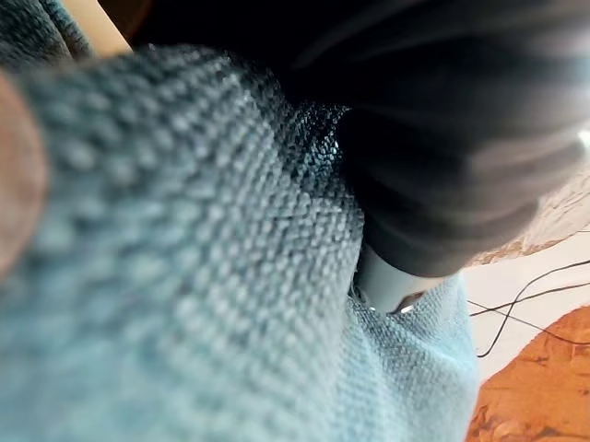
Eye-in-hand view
So how far away from us is point <442, 214> in this picture?
Maybe 0.073 m.
So how far away from us is point <330, 345> in this picture?
Maybe 0.067 m.
So how far away from us is point <436, 215> in this picture?
Maybe 0.073 m.
So how far away from us is point <545, 148> in this picture?
Maybe 0.064 m.
So how far away from us is point <210, 356> in this picture?
Maybe 0.046 m.
So how far away from us is point <468, 197> in this picture?
Maybe 0.069 m.
Depth estimate for point <534, 165>, please.
The camera is 0.066 m from point <534, 165>.
